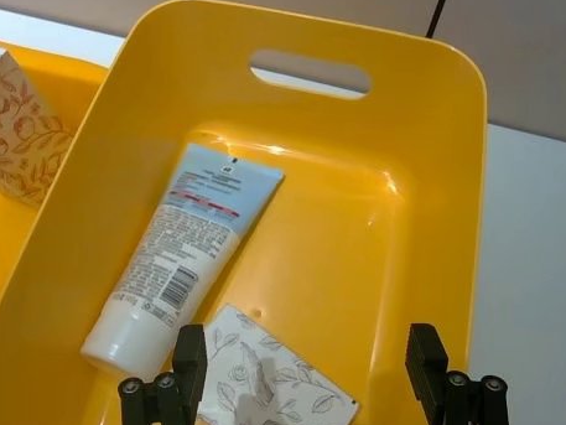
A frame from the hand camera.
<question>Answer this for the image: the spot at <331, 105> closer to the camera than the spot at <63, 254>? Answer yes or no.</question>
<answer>no</answer>
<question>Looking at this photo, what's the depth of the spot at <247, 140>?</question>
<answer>That's 0.384 m.</answer>
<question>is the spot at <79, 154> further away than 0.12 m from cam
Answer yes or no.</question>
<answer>yes</answer>
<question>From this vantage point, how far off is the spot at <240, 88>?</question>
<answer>Around 0.344 m.</answer>
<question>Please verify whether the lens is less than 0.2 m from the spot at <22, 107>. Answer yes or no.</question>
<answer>no</answer>
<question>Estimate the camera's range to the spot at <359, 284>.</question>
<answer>Depth: 0.334 m.</answer>
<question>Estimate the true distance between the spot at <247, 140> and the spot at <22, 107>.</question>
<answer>Approximately 0.156 m.</answer>
